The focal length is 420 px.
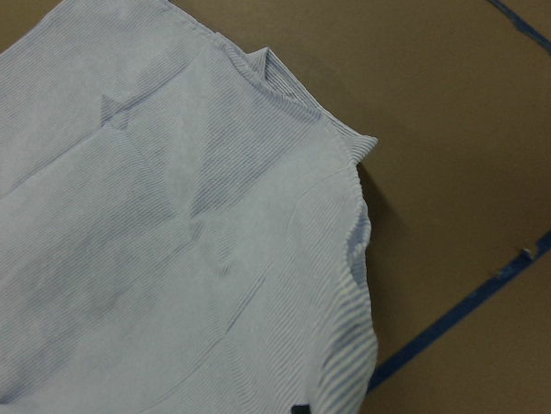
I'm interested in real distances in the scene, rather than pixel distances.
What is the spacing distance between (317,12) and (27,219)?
1.043ft

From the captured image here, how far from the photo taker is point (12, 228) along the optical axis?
0.372 m

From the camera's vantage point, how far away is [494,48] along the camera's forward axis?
34.4cm

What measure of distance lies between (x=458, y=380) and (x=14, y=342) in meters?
0.345

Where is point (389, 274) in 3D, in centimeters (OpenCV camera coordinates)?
(8.7, 5.1, 32.0)

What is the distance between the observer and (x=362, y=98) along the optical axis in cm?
35.7

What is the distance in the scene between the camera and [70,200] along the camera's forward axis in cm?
36.1

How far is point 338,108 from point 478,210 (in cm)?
13.8

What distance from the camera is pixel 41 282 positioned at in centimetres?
35.7

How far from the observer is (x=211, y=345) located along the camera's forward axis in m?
0.308

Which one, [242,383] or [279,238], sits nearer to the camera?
[242,383]

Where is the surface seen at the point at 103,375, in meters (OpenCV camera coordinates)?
(-0.131, 0.128, 0.324)

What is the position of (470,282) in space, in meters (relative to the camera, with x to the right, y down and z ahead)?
(0.143, 0.056, 0.308)

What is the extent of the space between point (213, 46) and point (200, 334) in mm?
250

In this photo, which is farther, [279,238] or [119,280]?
[119,280]

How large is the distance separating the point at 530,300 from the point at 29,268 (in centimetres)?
39.4

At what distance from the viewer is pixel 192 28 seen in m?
0.394

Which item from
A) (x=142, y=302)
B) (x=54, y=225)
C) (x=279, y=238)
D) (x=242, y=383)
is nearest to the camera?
(x=242, y=383)

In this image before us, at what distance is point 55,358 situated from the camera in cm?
33.8

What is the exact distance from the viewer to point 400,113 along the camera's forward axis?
348 mm

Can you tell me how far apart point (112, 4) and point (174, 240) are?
258 millimetres

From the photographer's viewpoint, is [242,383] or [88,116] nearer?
[242,383]

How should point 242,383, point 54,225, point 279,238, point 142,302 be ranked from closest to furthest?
point 242,383, point 279,238, point 142,302, point 54,225
